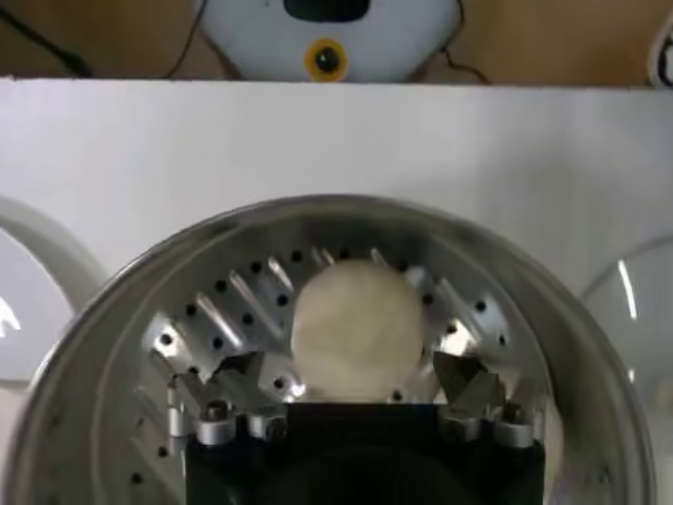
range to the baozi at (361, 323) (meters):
0.224
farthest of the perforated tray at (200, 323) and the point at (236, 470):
perforated tray at (200, 323)
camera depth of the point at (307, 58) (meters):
0.881
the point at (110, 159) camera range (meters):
0.395
